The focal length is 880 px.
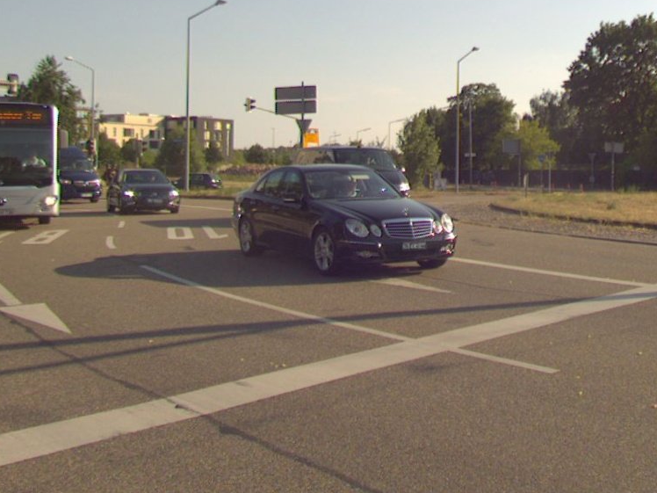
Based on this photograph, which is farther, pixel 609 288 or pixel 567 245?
pixel 567 245

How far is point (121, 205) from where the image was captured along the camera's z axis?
1136 inches

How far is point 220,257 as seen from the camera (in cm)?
1410

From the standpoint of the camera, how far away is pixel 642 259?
12909 mm

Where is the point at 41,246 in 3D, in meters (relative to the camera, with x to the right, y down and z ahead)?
(-5.12, -0.05, 16.73)

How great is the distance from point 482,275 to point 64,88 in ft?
226

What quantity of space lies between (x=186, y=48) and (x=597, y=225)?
3468cm

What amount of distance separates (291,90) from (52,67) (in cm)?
4324

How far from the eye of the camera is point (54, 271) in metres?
12.7

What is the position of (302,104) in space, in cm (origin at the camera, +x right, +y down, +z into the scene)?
(-109, -600, 3804)

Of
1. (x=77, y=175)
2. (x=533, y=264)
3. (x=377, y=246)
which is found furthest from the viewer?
(x=77, y=175)

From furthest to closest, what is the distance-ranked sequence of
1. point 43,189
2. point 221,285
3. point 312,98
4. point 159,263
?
point 312,98 → point 43,189 → point 159,263 → point 221,285

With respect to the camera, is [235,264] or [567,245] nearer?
[235,264]

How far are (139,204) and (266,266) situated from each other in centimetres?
1703

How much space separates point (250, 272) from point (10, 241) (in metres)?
7.90

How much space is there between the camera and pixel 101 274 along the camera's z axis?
39.9 feet

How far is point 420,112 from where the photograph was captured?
232ft

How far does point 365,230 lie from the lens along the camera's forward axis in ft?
38.3

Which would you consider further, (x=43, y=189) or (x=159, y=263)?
(x=43, y=189)

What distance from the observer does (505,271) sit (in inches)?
459

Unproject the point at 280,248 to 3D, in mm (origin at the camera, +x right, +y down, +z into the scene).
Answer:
(-639, 7, 12560)

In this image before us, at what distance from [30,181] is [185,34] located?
2824cm

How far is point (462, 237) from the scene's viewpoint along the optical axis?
56.3 ft
